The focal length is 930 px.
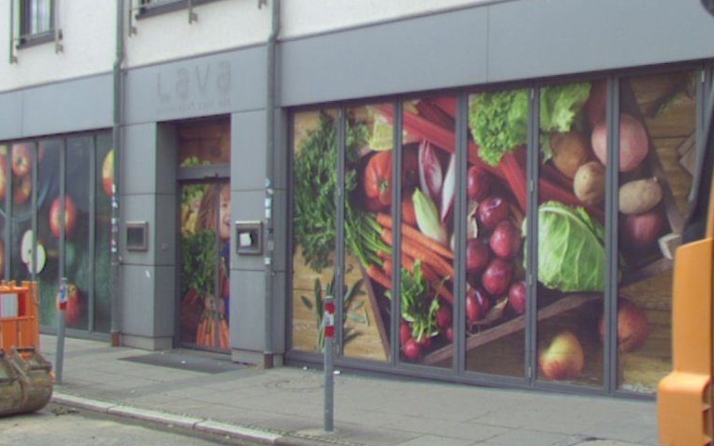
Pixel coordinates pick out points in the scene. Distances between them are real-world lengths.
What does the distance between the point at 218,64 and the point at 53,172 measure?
4336mm

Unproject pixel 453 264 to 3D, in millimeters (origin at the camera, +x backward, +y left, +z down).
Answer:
(-9552, -1000, 417)

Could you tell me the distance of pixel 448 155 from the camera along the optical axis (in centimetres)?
960

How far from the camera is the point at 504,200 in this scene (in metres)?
9.15

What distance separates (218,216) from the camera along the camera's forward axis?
491 inches

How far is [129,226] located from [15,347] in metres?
2.97

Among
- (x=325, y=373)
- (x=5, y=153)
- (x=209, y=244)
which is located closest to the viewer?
(x=325, y=373)

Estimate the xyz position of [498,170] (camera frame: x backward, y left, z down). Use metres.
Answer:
(-9.22, -1.41, -0.51)

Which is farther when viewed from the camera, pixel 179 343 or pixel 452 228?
pixel 179 343

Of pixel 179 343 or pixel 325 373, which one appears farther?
pixel 179 343

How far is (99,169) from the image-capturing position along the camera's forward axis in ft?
45.3

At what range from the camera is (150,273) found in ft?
41.9

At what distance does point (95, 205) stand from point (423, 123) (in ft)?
20.4

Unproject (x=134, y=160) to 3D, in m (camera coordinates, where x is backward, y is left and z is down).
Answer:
(-13.02, 3.11, -0.85)

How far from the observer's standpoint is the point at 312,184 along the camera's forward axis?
11.0m

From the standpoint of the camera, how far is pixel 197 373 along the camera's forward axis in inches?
438

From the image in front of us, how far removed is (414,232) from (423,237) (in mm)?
123

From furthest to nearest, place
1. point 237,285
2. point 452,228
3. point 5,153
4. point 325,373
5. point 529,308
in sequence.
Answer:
point 5,153 > point 237,285 > point 325,373 > point 452,228 > point 529,308

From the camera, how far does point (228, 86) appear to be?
1174 cm

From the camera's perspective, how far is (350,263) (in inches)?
413

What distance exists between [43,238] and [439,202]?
7929mm

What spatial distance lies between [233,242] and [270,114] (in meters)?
1.65

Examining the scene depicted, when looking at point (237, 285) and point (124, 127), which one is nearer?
point (237, 285)
